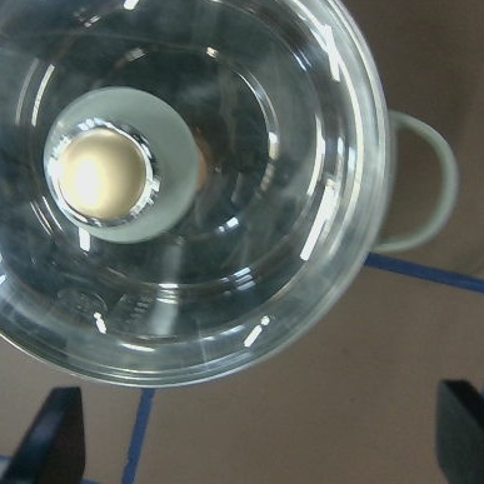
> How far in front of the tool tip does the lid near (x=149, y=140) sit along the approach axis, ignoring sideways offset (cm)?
Around 9 cm forward.
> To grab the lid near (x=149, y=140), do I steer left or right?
It's left for the lid near (x=149, y=140).
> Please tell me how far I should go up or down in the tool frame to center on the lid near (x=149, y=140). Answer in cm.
The gripper should go 7 cm up.
